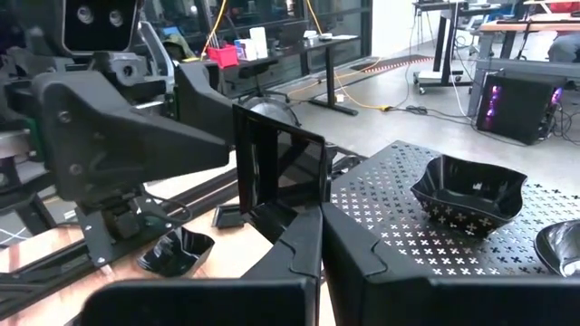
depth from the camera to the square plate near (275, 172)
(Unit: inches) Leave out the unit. 5.3
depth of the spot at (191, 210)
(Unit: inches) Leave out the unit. 22.0
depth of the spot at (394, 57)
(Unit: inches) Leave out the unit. 190.0
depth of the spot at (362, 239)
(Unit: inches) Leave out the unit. 2.9
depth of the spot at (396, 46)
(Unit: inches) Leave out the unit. 184.6
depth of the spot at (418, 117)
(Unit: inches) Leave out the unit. 112.9
